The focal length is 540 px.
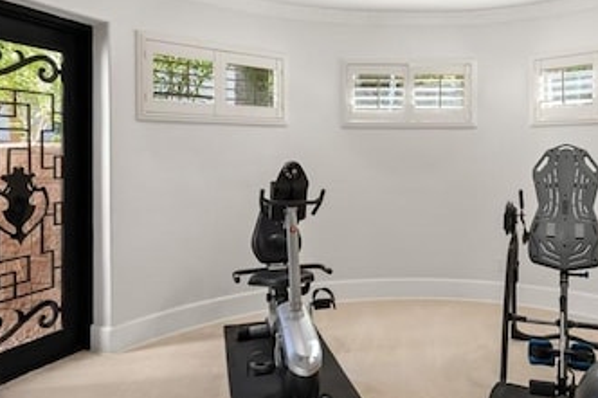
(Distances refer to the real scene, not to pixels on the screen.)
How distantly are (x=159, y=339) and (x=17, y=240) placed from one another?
4.01 feet

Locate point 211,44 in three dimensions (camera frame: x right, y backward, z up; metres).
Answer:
(-0.68, -4.56, 1.27)

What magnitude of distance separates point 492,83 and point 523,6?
73 centimetres

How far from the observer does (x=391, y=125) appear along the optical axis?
503 cm

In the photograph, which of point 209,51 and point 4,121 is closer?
point 4,121

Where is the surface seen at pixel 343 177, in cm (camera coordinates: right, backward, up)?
(43, -510, 21)

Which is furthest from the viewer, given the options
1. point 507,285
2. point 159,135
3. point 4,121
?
point 159,135

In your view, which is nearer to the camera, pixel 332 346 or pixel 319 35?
pixel 332 346

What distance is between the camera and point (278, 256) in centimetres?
383

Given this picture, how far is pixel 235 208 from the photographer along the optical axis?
477 centimetres

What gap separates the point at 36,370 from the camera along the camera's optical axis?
3.92m

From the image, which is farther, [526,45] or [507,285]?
[526,45]

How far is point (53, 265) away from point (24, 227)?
0.36 meters

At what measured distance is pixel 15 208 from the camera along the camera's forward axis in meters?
3.74

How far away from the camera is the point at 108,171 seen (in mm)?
4107

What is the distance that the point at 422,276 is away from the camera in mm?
5138

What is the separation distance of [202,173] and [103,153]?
29.8 inches

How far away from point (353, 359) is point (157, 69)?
257 cm

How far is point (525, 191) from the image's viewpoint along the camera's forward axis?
4568 mm

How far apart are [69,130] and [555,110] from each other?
374 centimetres

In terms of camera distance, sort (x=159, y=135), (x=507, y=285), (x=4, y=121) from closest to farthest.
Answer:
(x=507, y=285), (x=4, y=121), (x=159, y=135)

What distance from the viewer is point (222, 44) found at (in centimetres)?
462

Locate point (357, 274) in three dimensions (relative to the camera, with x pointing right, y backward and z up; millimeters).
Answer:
(578, -5184, -707)
